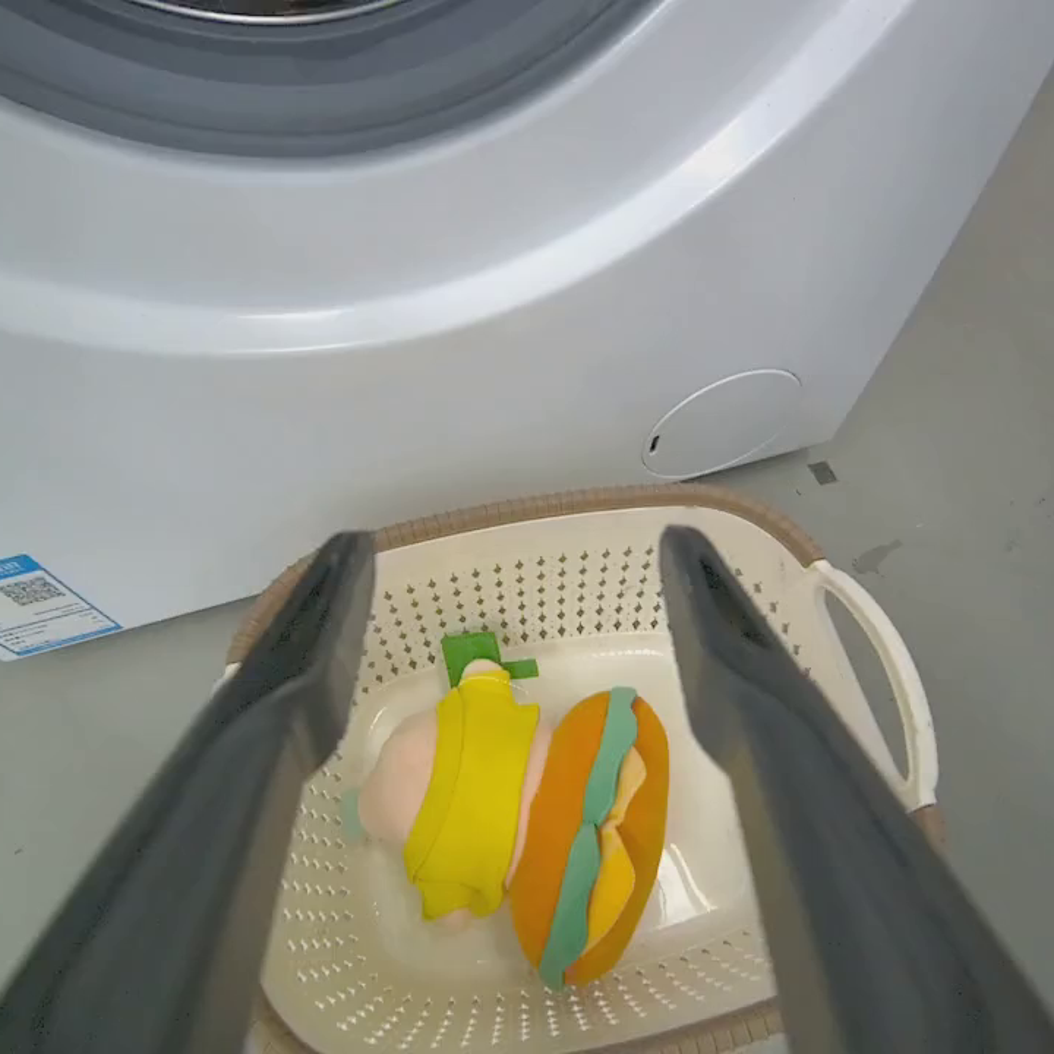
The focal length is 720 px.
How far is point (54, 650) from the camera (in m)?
0.492
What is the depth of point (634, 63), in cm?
27.4
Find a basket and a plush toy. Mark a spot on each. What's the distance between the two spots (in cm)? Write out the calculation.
Basket: pixel (532, 568), depth ~ 41.3 cm
Plush toy: pixel (518, 802), depth ~ 36.5 cm
Gap in the image plane ~ 11.6 cm
Depth gap = 41.3 - 36.5 = 4.8 cm
Total distance = sqrt(gap in the image plane**2 + depth gap**2) = sqrt(11.6**2 + 4.8**2) = 12.6 cm
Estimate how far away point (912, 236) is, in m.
0.375
